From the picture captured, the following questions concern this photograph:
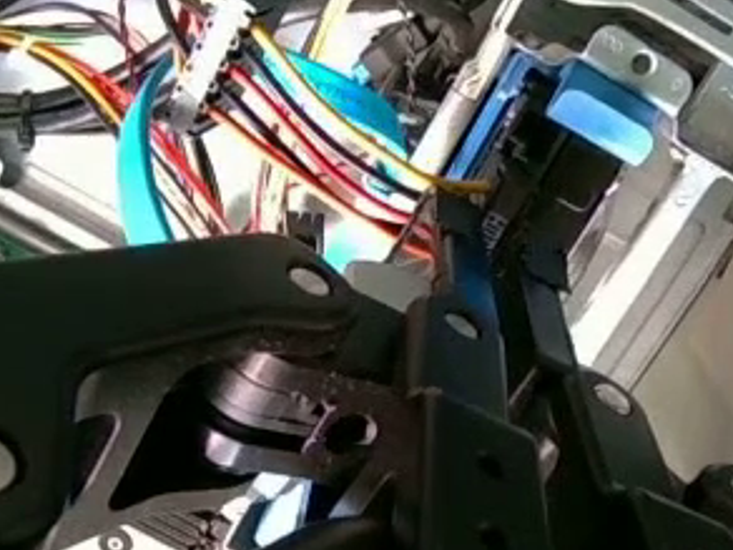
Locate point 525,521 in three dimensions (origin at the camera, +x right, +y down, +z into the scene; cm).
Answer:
(1.4, 2.2, 8.7)

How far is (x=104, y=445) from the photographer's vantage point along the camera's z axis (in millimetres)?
93

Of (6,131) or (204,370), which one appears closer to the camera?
(204,370)

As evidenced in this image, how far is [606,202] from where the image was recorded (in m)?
0.165

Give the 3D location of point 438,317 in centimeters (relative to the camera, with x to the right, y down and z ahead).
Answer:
(0.9, 0.6, 12.6)

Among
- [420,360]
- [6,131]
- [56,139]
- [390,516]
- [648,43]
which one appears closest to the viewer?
[390,516]

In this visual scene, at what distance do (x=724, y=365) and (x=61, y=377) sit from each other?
0.709ft

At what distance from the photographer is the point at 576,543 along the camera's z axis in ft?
0.344

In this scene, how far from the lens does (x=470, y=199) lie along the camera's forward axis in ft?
0.555

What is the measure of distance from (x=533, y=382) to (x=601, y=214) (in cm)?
4.5

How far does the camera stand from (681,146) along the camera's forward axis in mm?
159

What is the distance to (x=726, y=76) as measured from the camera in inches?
6.26

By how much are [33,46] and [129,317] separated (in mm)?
192

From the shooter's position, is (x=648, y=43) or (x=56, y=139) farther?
(x=56, y=139)

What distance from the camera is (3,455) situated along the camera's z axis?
0.072m

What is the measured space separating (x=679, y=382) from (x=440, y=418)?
21.3 centimetres

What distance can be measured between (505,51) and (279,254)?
0.071 metres

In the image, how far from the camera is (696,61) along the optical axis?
158 mm

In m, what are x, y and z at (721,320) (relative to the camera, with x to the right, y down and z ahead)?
(0.103, 0.013, 0.283)

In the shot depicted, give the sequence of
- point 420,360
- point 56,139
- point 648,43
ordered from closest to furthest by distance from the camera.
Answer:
point 420,360 → point 648,43 → point 56,139

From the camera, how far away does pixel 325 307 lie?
0.110 m

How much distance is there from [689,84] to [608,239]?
0.100ft

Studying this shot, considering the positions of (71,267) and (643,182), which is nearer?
(71,267)
